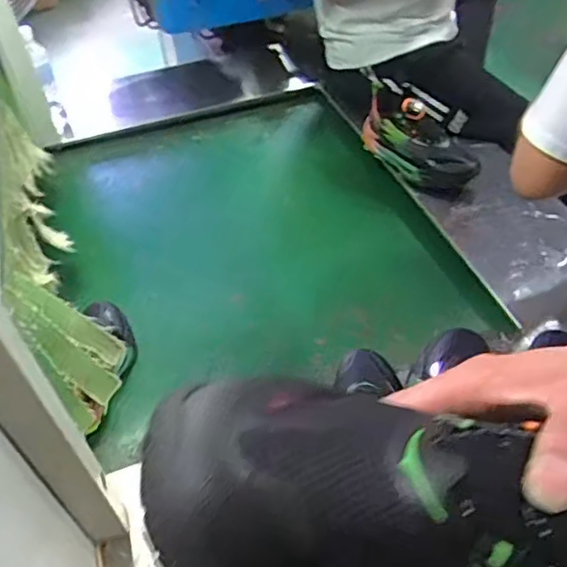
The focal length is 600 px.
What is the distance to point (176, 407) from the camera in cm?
19.5

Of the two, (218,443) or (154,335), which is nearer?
(218,443)

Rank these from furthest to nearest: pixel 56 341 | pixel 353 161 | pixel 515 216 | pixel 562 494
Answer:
pixel 353 161 > pixel 515 216 > pixel 56 341 > pixel 562 494

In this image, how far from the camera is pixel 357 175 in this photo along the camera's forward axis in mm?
1188

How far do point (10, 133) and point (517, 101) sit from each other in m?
1.010

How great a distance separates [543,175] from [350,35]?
0.720m

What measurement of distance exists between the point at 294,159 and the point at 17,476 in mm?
864

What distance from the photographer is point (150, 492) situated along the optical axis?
18.1 cm

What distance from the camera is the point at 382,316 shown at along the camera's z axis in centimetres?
101.5

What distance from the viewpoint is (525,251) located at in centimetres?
101.7

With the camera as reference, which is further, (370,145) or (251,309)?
(370,145)

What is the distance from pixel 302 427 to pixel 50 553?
0.437 m

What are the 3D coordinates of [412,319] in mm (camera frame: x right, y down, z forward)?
(214, 60, 1000)

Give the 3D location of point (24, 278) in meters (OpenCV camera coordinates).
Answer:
(-0.316, -0.006, 0.738)

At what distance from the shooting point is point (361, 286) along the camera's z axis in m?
1.046

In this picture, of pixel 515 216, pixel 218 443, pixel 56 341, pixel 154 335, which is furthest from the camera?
pixel 515 216

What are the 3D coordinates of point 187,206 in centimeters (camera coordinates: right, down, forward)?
(-19.2, -15.3, 120.8)

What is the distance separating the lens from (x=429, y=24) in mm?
1334

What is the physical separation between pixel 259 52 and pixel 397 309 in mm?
906

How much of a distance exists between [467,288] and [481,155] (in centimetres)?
29.6

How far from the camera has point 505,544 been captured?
0.195 meters

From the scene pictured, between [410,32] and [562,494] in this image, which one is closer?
[562,494]

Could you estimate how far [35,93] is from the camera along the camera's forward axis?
1.194m
